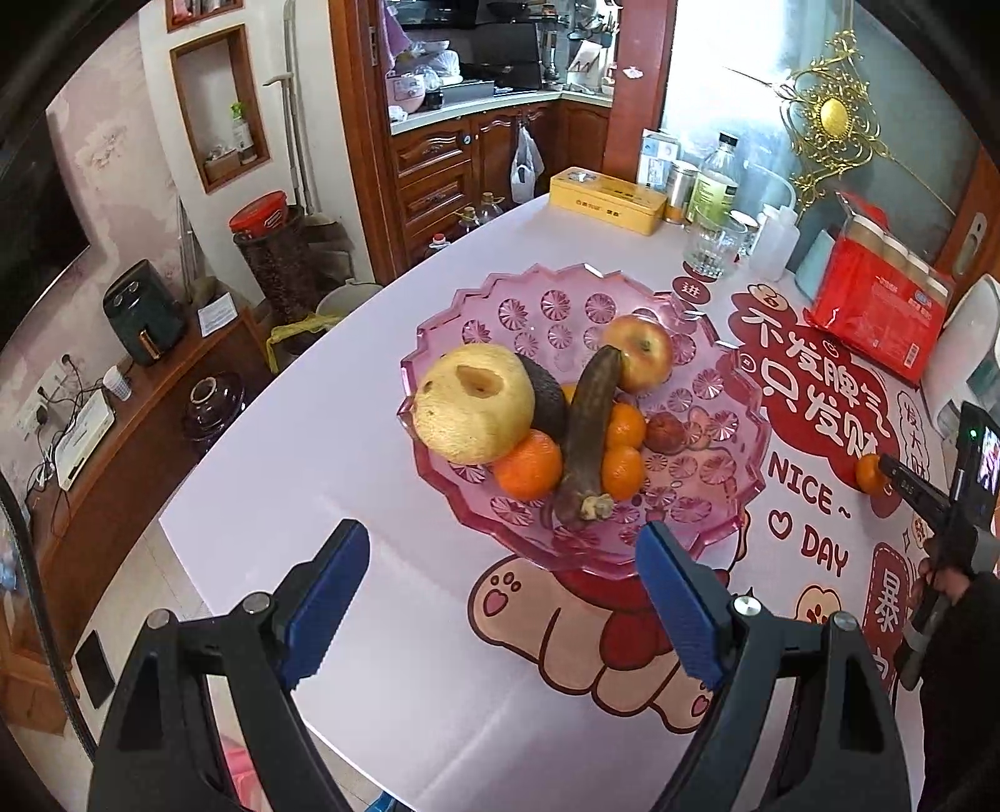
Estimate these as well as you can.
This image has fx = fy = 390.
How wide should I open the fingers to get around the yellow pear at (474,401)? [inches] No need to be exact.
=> 3 in
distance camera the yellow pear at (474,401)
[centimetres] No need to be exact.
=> 20 cm
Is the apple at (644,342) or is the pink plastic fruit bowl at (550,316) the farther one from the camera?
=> the pink plastic fruit bowl
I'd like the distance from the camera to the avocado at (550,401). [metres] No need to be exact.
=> 0.26 m
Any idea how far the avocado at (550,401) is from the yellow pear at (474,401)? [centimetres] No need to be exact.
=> 8 cm
